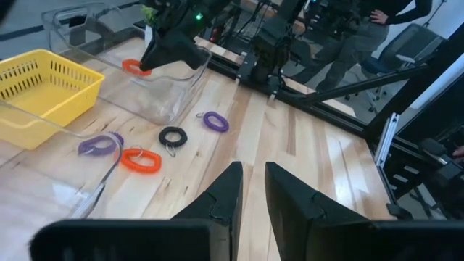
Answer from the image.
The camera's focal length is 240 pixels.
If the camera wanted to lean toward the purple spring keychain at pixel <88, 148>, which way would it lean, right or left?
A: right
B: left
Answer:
B
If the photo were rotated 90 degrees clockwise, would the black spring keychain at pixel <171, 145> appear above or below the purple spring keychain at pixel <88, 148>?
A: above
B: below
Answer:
B
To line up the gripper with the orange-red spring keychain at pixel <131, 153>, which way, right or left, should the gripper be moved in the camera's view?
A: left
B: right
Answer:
A
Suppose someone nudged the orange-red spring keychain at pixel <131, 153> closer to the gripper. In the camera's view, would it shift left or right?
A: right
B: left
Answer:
A
